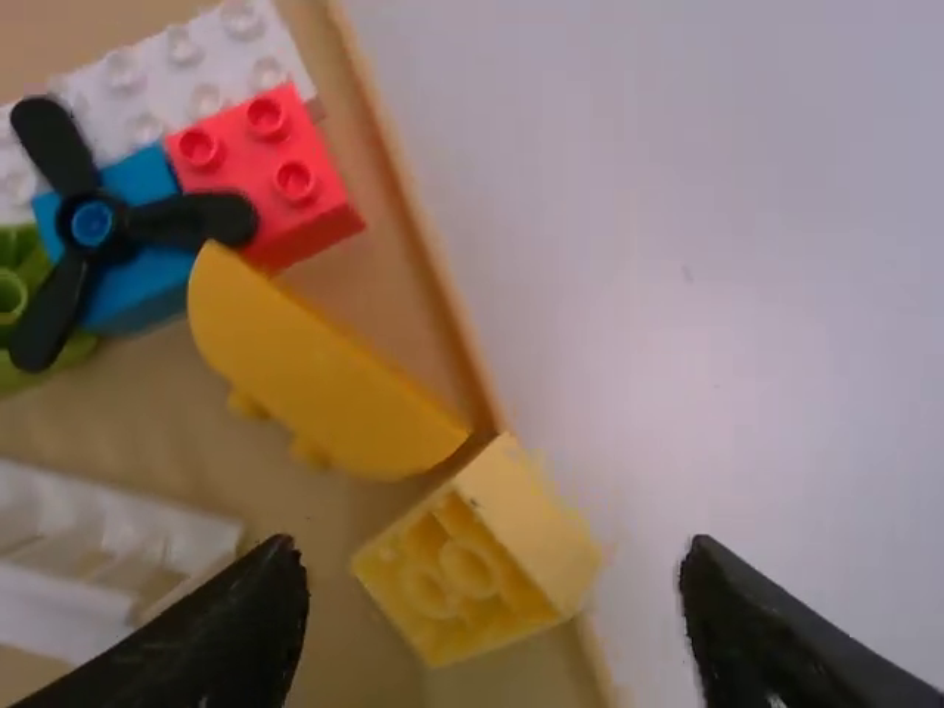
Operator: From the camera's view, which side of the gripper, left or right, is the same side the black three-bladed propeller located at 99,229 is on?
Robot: left
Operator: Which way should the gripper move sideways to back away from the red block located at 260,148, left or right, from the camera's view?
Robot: right
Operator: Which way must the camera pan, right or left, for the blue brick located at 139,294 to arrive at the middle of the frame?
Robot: left
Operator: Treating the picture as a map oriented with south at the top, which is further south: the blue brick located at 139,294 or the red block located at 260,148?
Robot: the red block
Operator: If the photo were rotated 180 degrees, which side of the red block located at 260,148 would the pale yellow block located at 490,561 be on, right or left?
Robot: left
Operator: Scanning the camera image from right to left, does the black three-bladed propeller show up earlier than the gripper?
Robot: no
